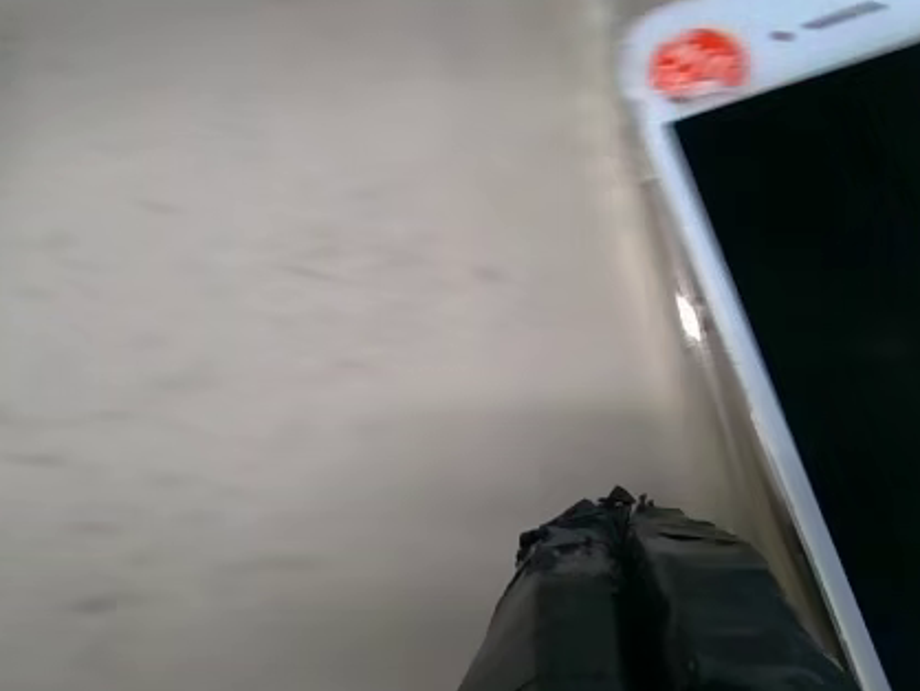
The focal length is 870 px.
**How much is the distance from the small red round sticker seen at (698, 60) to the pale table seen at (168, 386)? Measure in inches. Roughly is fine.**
Approx. 3 inches.

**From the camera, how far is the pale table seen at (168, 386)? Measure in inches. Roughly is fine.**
Approx. 4 inches.

